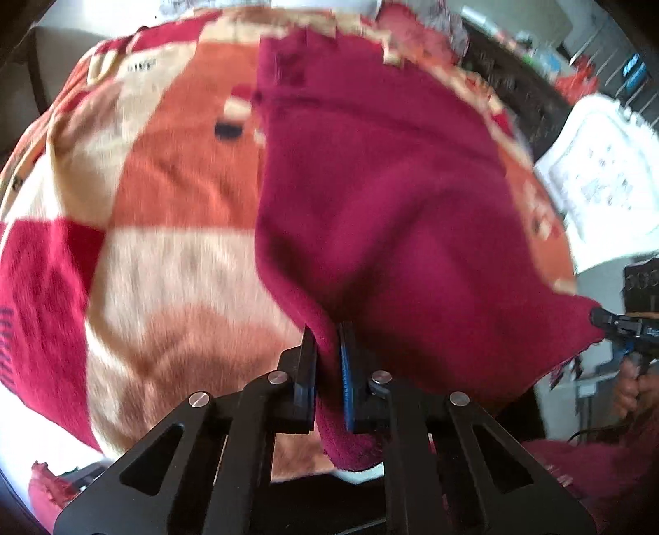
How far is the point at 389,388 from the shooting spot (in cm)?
7.3

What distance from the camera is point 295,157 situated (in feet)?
0.625

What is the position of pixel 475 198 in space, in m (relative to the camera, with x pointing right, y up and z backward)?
(0.168, 0.080, -0.242)

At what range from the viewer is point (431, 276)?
184 millimetres

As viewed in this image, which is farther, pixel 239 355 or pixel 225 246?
pixel 225 246

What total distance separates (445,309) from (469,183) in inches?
6.46

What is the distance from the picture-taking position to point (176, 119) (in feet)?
0.604

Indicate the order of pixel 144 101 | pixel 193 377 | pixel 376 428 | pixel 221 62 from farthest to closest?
pixel 221 62, pixel 144 101, pixel 193 377, pixel 376 428

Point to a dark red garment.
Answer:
(371, 198)

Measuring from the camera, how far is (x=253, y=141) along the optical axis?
0.203 metres

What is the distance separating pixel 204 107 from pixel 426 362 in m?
0.307

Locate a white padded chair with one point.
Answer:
(597, 181)

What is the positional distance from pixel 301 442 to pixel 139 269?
154 mm

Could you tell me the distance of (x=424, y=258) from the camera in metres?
0.188

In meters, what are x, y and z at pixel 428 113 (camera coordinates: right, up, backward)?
(0.135, 0.205, -0.269)

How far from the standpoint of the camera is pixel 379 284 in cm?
16.9

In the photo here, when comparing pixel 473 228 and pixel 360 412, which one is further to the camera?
pixel 473 228

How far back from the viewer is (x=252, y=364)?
0.142 meters

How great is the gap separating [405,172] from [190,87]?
0.842 ft
